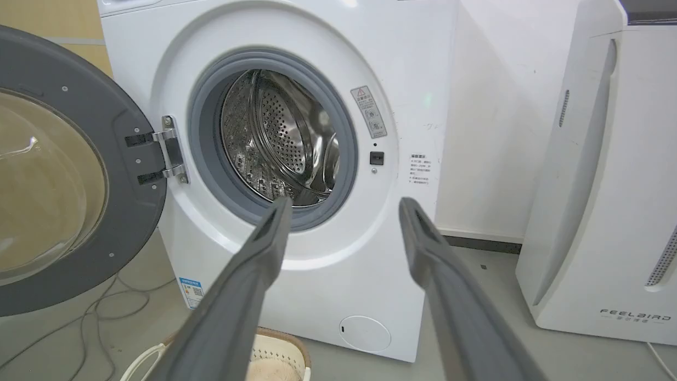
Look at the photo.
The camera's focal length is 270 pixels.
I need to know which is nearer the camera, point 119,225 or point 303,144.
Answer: point 119,225
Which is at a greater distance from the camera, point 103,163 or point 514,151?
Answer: point 514,151
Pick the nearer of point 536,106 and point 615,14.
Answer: point 615,14
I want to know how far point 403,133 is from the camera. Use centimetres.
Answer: 39.0
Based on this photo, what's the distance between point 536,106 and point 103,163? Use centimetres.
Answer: 102.4
